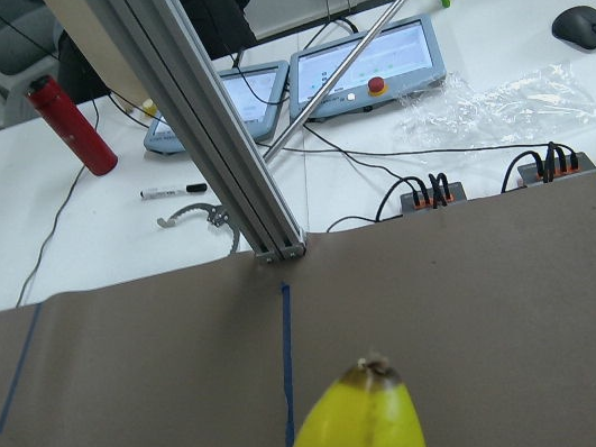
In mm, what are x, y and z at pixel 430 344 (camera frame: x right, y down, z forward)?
(141, 129, 553)

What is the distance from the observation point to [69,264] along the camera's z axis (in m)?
0.981

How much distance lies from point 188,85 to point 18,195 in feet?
2.927

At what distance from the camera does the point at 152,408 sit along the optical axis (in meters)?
0.619

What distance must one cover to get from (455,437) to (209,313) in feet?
1.094

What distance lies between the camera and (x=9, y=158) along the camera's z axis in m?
1.302

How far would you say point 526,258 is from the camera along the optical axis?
57.5 cm

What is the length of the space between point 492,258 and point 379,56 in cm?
55.9

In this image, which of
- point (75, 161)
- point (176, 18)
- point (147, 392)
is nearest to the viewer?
point (176, 18)

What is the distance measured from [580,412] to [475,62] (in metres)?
0.676

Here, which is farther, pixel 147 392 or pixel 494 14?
pixel 494 14

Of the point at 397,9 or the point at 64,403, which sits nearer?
the point at 64,403

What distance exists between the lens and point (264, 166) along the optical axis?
1.870ft

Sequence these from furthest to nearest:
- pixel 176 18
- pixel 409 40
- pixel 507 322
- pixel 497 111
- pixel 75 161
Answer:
pixel 75 161, pixel 409 40, pixel 497 111, pixel 507 322, pixel 176 18

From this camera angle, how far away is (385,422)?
133 mm

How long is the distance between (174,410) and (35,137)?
0.992 meters

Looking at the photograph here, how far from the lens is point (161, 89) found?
1.548 ft

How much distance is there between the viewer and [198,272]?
0.725m

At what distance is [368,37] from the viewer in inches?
39.42

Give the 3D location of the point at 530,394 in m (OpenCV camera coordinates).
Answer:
(0.220, 0.162, 0.490)

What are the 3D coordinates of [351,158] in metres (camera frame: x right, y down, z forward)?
(0.094, -0.113, 0.903)

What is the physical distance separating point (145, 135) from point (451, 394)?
89.5 centimetres

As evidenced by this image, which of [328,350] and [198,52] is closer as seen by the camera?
[198,52]
